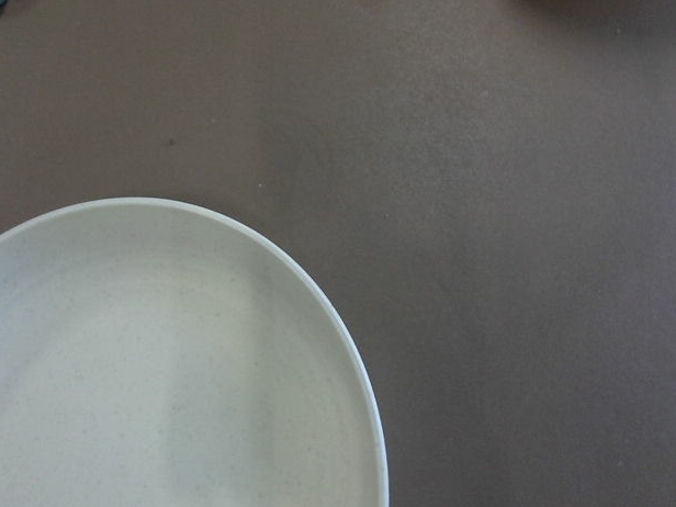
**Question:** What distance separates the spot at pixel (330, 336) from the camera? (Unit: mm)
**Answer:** 187 millimeters or so.

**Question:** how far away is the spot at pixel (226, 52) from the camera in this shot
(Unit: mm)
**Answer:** Looks like 238 millimeters.

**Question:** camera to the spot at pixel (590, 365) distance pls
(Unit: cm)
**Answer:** About 17.8 centimeters.

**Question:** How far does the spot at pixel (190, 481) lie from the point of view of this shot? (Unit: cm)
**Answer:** I'd estimate 18.5 centimeters.

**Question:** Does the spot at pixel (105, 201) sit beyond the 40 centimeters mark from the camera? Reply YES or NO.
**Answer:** NO

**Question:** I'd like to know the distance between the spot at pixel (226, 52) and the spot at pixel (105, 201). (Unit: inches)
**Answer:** I'd say 3.6 inches.

